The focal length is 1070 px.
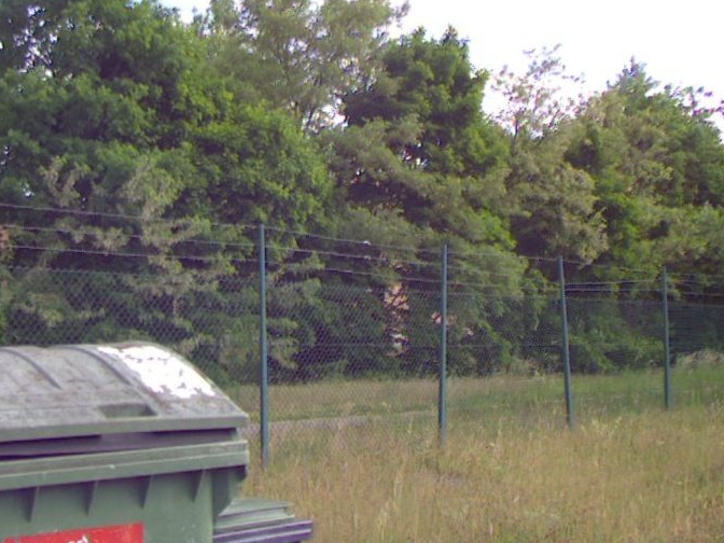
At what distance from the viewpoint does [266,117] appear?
1071 inches

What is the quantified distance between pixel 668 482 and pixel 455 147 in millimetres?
24798

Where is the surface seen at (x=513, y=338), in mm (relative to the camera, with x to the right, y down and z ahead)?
(4757, 2151, 36284)

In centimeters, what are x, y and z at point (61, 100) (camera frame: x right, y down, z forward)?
(-707, -391, 2466)

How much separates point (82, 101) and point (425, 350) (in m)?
13.7

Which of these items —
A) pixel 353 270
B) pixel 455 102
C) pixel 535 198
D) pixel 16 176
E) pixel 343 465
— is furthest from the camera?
pixel 535 198

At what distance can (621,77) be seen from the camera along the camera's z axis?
49.1 m

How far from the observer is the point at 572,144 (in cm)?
4111

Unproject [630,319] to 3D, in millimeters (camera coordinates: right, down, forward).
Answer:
(11319, 2037, 49254)

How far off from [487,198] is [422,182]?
473 cm

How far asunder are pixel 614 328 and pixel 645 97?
36.7ft

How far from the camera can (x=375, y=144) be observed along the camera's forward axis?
29.8 metres

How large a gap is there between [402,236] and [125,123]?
26.5ft

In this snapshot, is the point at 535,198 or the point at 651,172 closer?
the point at 535,198

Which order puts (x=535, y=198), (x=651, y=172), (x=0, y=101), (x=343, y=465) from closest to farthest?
(x=343, y=465), (x=0, y=101), (x=535, y=198), (x=651, y=172)

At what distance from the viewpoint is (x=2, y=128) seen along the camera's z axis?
24.0 m

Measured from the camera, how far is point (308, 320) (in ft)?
92.9

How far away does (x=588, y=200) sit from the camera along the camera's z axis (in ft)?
121

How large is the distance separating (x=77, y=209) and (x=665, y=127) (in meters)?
23.6

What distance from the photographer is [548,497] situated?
28.1 ft

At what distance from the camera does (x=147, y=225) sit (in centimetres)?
2337

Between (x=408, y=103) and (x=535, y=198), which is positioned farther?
(x=535, y=198)
